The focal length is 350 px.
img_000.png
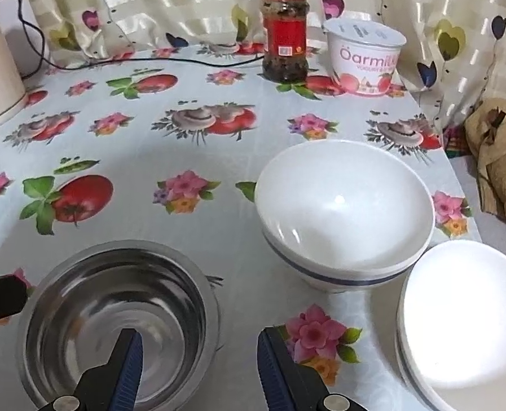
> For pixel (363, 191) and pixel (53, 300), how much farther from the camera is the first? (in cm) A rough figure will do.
4 centimetres.
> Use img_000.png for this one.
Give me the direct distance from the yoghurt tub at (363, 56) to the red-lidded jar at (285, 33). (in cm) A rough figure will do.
10 centimetres.
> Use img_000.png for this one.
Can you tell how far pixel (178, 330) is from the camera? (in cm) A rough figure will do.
21 centimetres.
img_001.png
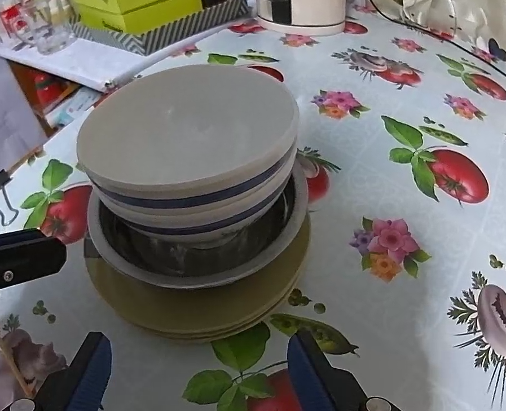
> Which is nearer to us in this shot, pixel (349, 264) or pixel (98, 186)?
Pixel (98, 186).
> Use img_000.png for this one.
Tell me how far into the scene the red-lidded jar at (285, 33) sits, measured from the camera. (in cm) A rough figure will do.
41 centimetres.
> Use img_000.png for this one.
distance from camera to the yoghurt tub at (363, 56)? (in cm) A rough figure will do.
40 centimetres.
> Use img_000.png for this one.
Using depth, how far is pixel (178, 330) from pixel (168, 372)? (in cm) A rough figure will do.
3 centimetres.
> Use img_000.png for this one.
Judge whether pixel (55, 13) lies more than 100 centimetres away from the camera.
Nope.
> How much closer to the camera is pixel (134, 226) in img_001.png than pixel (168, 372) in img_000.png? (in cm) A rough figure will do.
4 centimetres.
